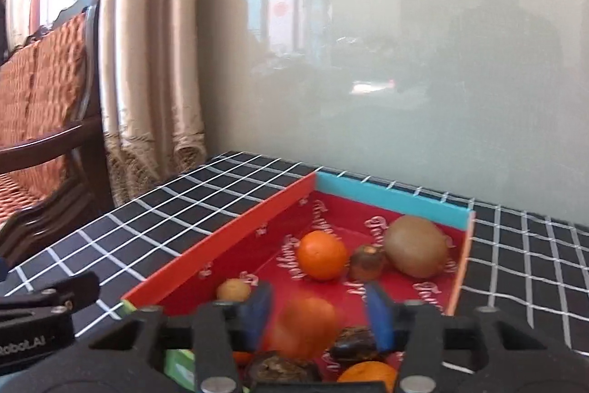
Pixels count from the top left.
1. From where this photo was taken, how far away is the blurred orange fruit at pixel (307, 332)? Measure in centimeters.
19.8
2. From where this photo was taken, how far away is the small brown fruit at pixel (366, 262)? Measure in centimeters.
28.1
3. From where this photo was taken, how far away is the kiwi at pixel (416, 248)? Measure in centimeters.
27.6
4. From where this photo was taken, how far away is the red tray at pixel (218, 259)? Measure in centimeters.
25.0
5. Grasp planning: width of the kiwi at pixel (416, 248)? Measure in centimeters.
6.2
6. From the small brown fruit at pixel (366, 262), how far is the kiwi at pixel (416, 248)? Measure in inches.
1.7
